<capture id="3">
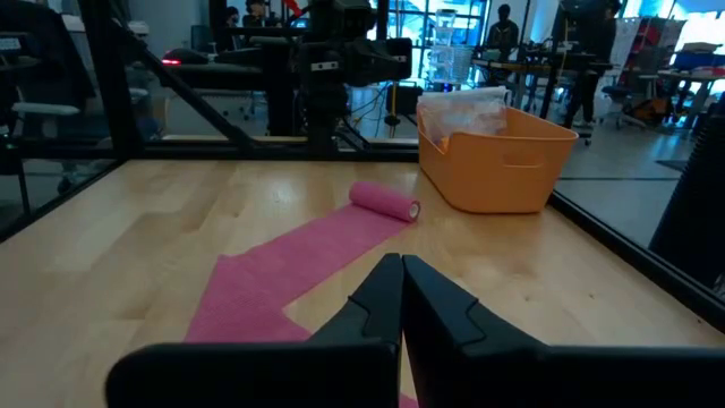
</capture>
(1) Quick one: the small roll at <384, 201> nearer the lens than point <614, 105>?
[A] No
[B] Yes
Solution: [B]
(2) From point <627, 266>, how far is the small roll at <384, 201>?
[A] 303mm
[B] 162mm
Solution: [A]
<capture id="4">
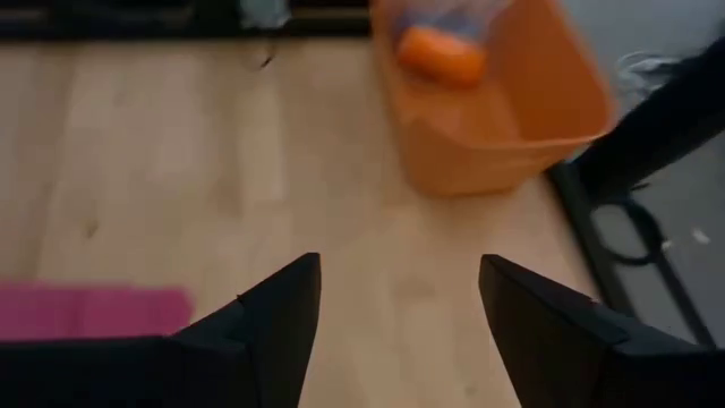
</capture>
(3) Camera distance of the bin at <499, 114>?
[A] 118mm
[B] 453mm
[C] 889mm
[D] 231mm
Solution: [B]
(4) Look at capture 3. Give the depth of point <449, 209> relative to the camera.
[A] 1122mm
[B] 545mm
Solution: [B]
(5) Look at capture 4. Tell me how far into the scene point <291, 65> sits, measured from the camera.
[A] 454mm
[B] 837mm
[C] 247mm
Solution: [A]
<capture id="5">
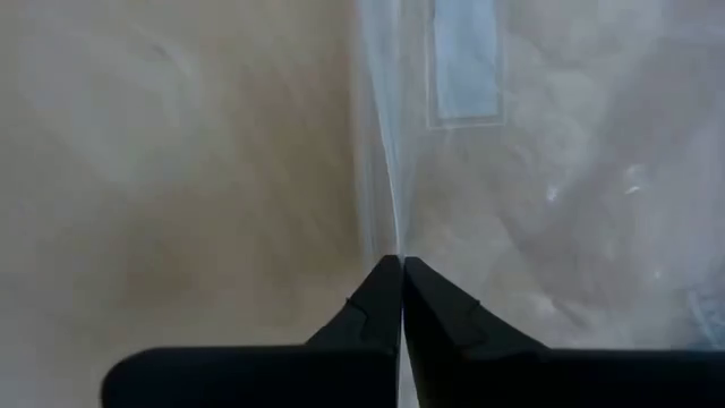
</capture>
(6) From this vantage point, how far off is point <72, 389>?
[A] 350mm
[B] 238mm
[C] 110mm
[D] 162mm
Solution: [C]
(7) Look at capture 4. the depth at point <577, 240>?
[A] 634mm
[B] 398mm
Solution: [B]
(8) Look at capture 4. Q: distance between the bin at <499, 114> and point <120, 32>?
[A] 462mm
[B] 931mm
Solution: [A]
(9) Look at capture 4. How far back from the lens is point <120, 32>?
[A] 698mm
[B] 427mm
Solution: [B]
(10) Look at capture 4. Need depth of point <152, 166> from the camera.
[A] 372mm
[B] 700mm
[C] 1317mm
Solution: [A]
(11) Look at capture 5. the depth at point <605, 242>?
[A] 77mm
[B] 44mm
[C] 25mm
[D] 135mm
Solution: [D]
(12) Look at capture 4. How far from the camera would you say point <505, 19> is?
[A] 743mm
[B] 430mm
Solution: [B]
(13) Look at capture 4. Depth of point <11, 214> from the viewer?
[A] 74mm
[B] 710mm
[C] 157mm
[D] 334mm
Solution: [D]
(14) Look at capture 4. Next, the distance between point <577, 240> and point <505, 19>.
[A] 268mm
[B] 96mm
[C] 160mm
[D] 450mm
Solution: [A]
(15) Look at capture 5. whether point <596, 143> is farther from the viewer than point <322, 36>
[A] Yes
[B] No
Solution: [A]
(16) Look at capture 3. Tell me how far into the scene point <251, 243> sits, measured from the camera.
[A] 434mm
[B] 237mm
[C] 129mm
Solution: [A]
